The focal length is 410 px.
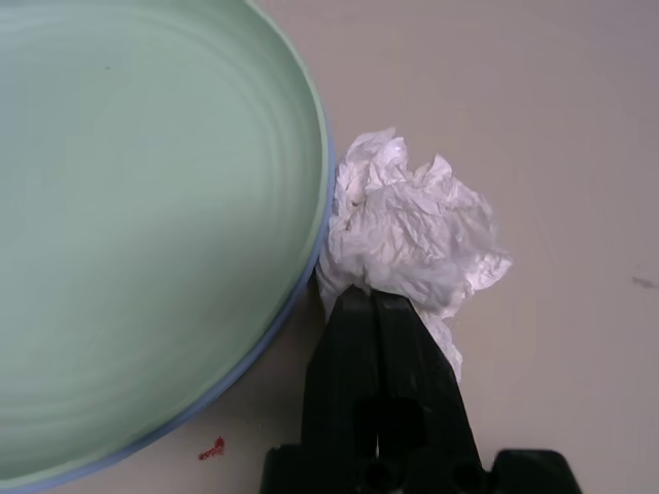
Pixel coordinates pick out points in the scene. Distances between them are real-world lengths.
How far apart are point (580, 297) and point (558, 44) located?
0.130 metres

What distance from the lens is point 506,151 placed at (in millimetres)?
174

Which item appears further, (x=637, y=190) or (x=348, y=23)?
(x=348, y=23)

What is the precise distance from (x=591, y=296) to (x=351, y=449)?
13.1 cm

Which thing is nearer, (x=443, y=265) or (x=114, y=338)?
(x=443, y=265)

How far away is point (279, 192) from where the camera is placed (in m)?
0.150

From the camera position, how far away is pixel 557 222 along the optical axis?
0.162m

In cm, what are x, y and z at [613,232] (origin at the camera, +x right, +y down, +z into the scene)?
(11.4, -0.7, 16.1)

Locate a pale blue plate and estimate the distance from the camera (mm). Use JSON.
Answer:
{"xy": [270, 327], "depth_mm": 133}

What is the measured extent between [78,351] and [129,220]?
0.050 m

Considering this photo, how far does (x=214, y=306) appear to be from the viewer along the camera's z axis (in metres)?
0.138

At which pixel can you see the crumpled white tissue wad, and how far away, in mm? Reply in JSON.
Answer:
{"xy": [413, 221], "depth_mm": 115}

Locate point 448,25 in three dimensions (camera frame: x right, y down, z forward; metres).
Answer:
(0.059, -0.113, 0.201)

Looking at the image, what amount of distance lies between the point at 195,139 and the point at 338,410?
0.130m

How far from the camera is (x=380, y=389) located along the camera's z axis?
7.5 centimetres

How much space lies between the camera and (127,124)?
16.8 cm

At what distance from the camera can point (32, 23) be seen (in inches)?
6.93

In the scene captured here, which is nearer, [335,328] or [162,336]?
[335,328]

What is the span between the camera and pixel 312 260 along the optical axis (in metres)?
0.116
